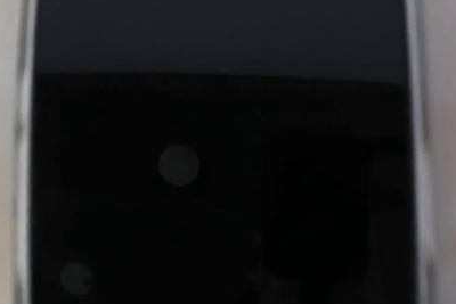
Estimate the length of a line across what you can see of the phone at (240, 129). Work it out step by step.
Real size ≈ 7.7 cm
Edges: (18, 129), (422, 129)
Size in pixels = 422 - 18 = 404 px
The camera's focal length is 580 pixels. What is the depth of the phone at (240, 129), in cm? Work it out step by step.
Depth = focal length * real size / size in pixels = 580 * 7.7 / 404 = 11.1 cm
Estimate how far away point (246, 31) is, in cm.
10.5
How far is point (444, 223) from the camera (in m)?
0.11
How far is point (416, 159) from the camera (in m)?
0.10
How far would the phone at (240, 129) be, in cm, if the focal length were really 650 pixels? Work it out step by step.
Depth = focal length * real size / size in pixels = 650 * 7.7 / 404 = 12.4 cm
